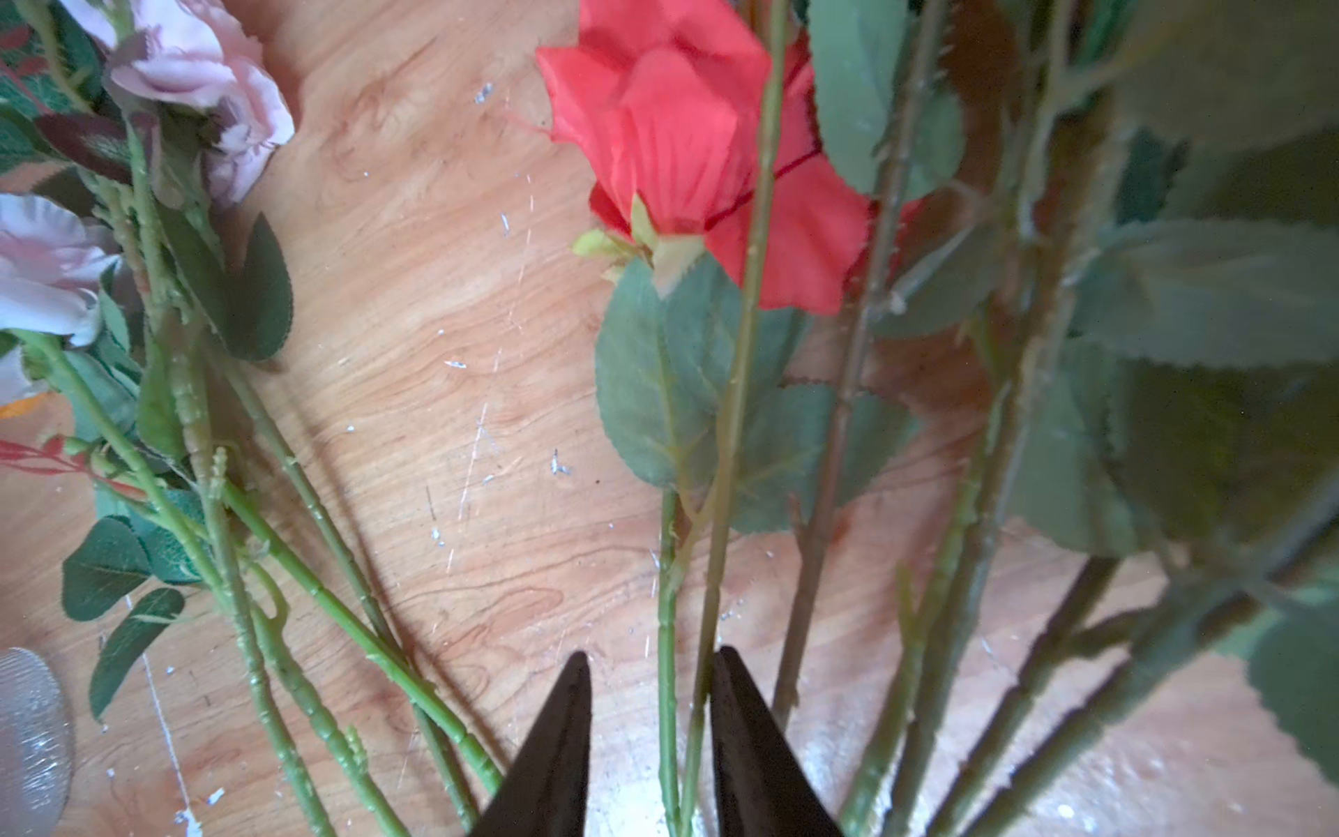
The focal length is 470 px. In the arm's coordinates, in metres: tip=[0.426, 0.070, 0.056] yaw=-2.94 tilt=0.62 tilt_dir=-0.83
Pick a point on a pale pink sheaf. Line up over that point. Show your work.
Pale pink sheaf: pixel (197, 68)
Where the gripper would land: (696, 604)
Offset right in the image ≈ -0.159 m
Offset up in the image ≈ 0.158 m
Image right, in the arm's axes = (cos(yaw), sin(yaw)) = (cos(-2.94), sin(-2.94)) = (-0.980, -0.200)
Image up, in the arm's axes = (-sin(yaw), cos(yaw)) = (0.200, -0.980)
Move = offset right × image right + offset up × image up = -0.159 × (-0.980, -0.200) + 0.158 × (0.200, -0.980) = (0.187, -0.123) m
New position = tip + move = (0.426, 0.070) + (0.187, -0.123) = (0.613, -0.053) m
Distance to move = √(0.187² + (-0.123)²) = 0.224 m
Lined up to begin with (within 0.02 m)? 0.224 ≥ 0.02, so no
